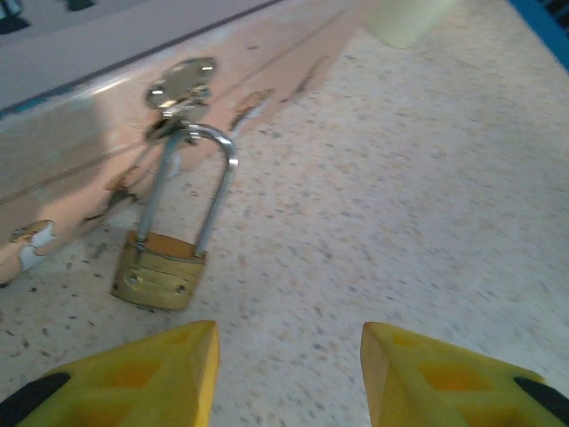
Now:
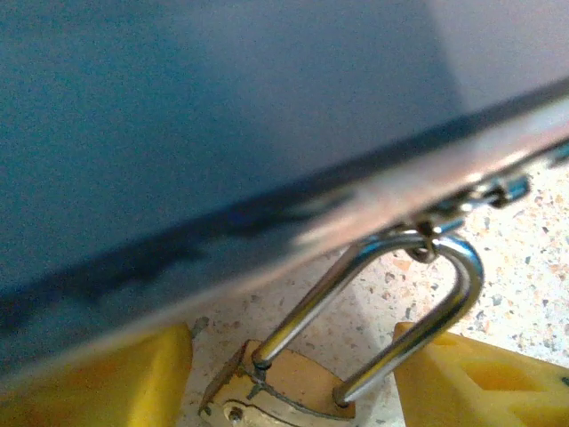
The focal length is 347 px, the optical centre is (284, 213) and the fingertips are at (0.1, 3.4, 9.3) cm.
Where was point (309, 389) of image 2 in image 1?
[175, 250]
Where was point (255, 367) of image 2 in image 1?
[136, 241]
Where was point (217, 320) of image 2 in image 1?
[111, 243]
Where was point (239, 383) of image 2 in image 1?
[128, 254]
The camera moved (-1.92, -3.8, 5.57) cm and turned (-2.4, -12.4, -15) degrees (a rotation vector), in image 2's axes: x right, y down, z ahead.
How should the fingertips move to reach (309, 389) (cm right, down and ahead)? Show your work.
In image 1: (175, 250)
Lens distortion: small
With the camera's turn undone = (175, 250) rotated by (2.4, 12.4, 15) degrees = (249, 216)
Parallax in y = 216 - 389 = -173 px
Pixels from centre = 216 - 213 = 3 px
Depth = (focal length * move down - pixels from centre * move ahead) / parallax = (347 * (-3.8) - 3 * 5.57) / (-173) = (-1318.6 - 16.71) / (-173) = -1335.31 / (-173) = 7.7 cm
Right of the camera = (x - centre x) * depth / focal length = (309 - 284) * 7.7 / 347 = 0.6 cm
Down from the camera = (y - centre y) * depth / focal length = (389 - 213) * 7.7 / 347 = 3.9 cm
Offset = (right, down, depth) - fingertips = (0.6, 3.9, 7.7) - (0.1, 3.4, 9.3) = (0.5, 0.5, -1.6) cm
Is that point where the fingertips would close? yes
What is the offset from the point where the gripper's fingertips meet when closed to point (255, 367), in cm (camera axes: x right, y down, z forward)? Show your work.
In image 1: (136, 241)
Lens distortion: small
With the camera's turn undone = (136, 241) rotated by (2.4, 12.4, 15) degrees = (218, 198)
Parallax in y = 198 - 367 = -169 px
Pixels from centre = 198 - 213 = -15 px
Depth = (focal length * move down - pixels from centre * move ahead) / parallax = (347 * (-3.8) - (-15) * 5.57) / (-169) = (-1318.6 - (-83.55)) / (-169) = -1235.05 / (-169) = 7.3 cm
Right of the camera = (x - centre x) * depth / focal length = (255 - 284) * 7.3 / 347 = -0.6 cm
Down from the camera = (y - centre y) * depth / focal length = (367 - 213) * 7.3 / 347 = 3.2 cm
Offset = (right, down, depth) - fingertips = (-0.6, 3.2, 7.3) - (0.1, 3.4, 9.3) = (-0.7, -0.2, -2.0) cm
Is that point where the fingertips would close? maybe
